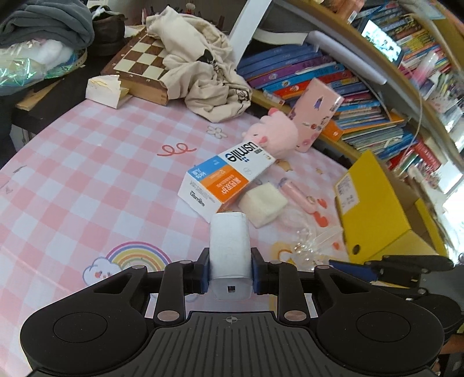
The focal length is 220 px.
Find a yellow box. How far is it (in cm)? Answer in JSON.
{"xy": [384, 219], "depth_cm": 26.5}
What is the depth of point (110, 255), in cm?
17.0
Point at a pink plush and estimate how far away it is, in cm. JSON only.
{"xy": [276, 134], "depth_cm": 33.5}
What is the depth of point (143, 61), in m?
0.320
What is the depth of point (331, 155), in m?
0.569
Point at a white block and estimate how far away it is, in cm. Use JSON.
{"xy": [263, 203], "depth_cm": 25.8}
